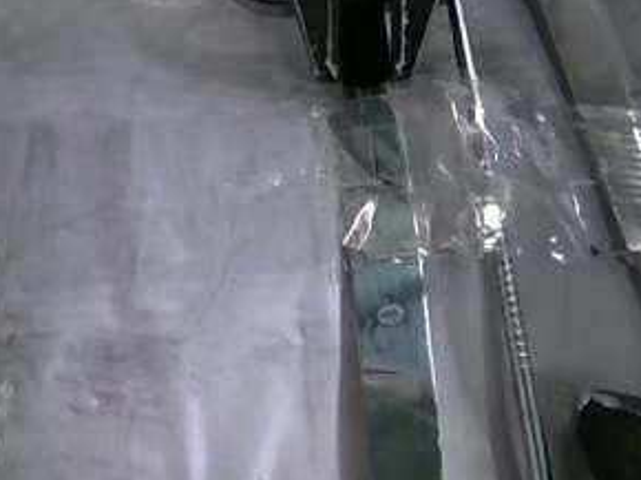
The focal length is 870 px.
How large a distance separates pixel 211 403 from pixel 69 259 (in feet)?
0.099

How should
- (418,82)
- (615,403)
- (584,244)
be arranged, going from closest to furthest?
(615,403) < (584,244) < (418,82)

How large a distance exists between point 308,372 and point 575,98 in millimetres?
65

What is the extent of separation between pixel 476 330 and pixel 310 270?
0.074ft

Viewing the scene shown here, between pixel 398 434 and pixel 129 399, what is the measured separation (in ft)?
0.106

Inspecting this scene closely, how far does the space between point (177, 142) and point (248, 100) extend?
0.048ft

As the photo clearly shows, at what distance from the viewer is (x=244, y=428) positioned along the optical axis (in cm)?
10.0

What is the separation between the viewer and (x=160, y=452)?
9.7 centimetres

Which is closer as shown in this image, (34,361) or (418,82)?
(34,361)

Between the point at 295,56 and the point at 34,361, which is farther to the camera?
the point at 295,56

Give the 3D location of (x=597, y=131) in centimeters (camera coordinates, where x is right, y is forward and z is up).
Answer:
(4.0, 13.6, 1.5)

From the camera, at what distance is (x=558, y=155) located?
0.432ft

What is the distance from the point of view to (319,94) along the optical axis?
14.1 cm

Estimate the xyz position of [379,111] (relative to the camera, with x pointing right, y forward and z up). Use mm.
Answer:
(9, 138, 19)

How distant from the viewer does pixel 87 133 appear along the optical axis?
134mm

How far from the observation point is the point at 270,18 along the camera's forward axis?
0.155m

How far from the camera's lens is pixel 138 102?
0.140m

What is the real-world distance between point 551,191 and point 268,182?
3.9 cm

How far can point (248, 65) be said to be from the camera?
0.147 metres

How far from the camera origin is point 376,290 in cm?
11.4

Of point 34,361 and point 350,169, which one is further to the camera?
point 350,169

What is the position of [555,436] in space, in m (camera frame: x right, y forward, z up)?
(0.027, 0.101, -0.023)

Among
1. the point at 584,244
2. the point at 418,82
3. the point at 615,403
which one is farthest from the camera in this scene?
the point at 418,82
